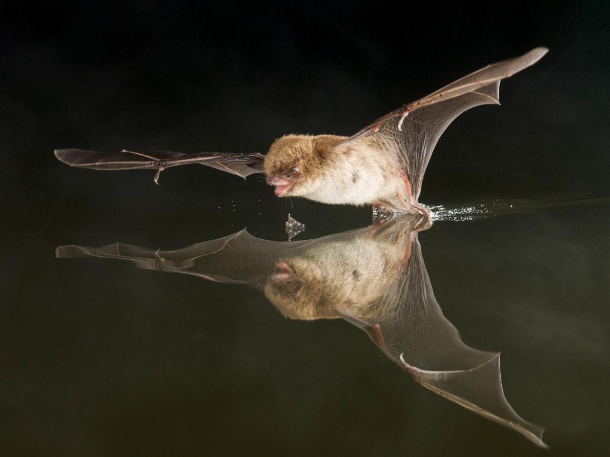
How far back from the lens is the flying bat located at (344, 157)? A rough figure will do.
31 cm

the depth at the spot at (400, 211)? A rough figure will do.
35 cm

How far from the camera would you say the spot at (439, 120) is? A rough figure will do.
32 cm

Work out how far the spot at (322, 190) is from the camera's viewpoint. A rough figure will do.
31 cm

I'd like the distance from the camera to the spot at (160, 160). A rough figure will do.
31 cm

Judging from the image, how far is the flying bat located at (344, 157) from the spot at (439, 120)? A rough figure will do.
4 cm

